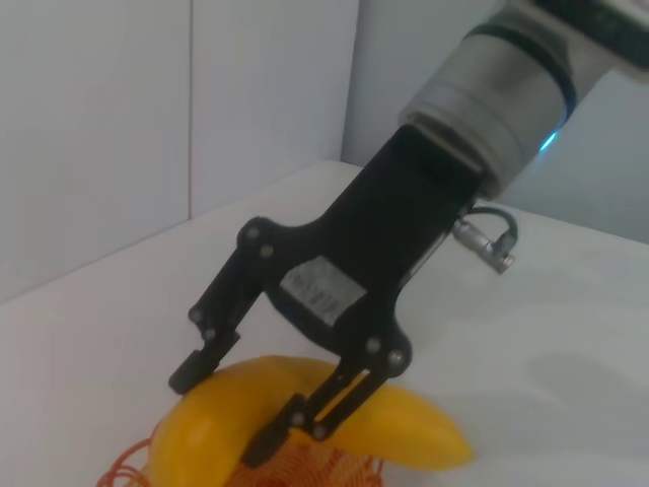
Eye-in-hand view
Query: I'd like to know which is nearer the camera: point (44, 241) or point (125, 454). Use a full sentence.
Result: Comparing point (44, 241) with point (125, 454), the nearer to the camera is point (125, 454).
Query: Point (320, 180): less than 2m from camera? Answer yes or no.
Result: Yes.
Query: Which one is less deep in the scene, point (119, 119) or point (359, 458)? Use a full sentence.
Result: From the camera's viewpoint, the closer of point (119, 119) and point (359, 458) is point (359, 458).
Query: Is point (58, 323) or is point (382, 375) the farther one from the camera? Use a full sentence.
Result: Of point (58, 323) and point (382, 375), the one with the larger depth is point (58, 323).
